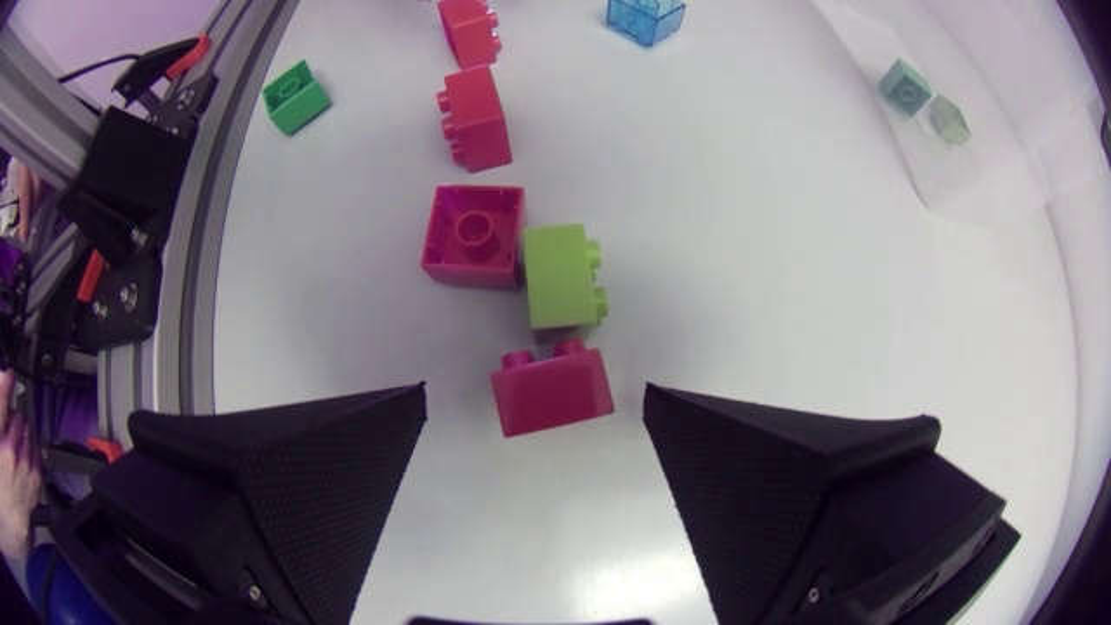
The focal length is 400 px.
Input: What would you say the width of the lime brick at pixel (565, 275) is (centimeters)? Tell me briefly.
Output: About 2.1 centimetres.
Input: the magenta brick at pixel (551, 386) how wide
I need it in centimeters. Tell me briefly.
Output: Roughly 2.0 centimetres.
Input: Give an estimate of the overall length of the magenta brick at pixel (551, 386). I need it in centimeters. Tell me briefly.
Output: around 3.2 centimetres
